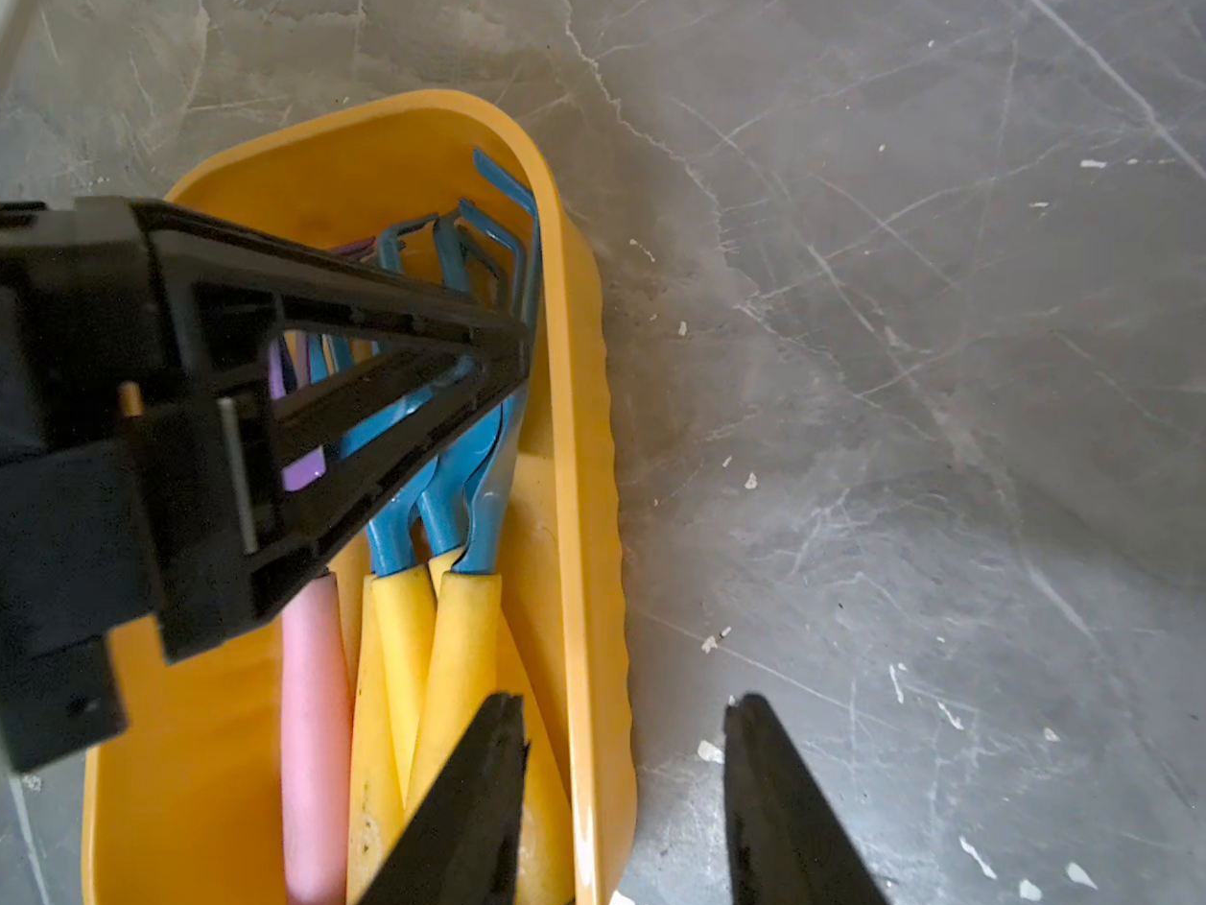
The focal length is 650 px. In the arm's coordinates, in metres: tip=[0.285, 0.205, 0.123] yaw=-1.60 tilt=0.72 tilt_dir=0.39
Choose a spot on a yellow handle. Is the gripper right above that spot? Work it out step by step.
Yellow handle: at (377, 815)
Where the gripper would land: (735, 604)
Gap right in the picture ≈ -0.106 m
Gap up in the picture ≈ -0.060 m
Picture right, in the arm's axes = (cos(yaw), sin(yaw)) = (cos(-1.60), sin(-1.60)) = (-0.029, -1.000)
Picture up, in the arm's axes = (-sin(yaw), cos(yaw)) = (1.000, -0.029)
Move = gap right × picture right + gap up × picture up = -0.106 × (-0.029, -1.000) + (-0.060) × (1.000, -0.029) = (-0.057, 0.108) m
New position = tip + move = (0.285, 0.205) + (-0.057, 0.108) = (0.228, 0.313) m
Length of the move = √((-0.057)² + 0.108²) = 0.122 m
Lined up (within 0.02 m)? 0.122 ≥ 0.02, so no
